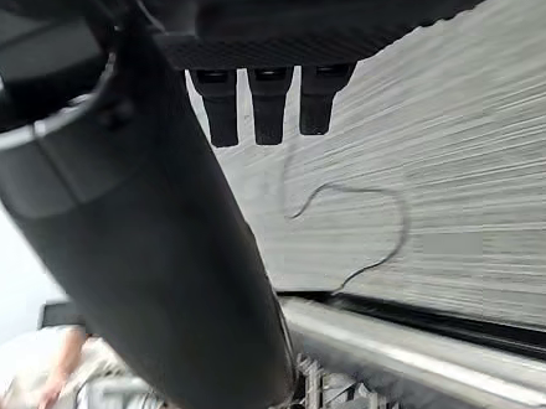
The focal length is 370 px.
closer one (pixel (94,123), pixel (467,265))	pixel (94,123)
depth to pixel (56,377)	108.4cm
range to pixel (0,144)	4.4cm
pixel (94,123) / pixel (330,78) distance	9.2cm
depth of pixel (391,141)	105.7cm
